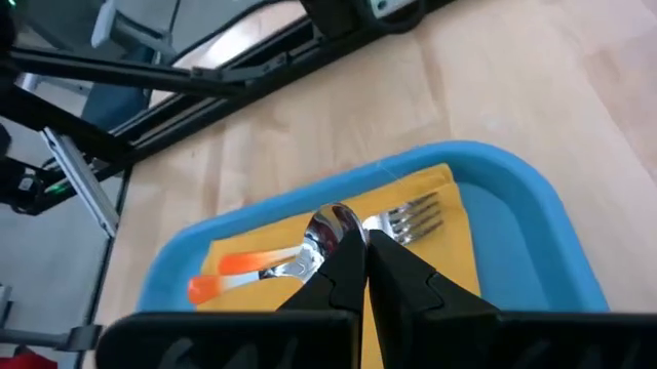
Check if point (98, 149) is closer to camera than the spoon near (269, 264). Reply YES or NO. NO
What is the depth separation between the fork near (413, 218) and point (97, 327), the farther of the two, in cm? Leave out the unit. 15.1
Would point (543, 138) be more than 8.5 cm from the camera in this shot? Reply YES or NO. YES
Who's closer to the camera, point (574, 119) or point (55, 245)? point (574, 119)
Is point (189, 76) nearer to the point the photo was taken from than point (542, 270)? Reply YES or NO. NO
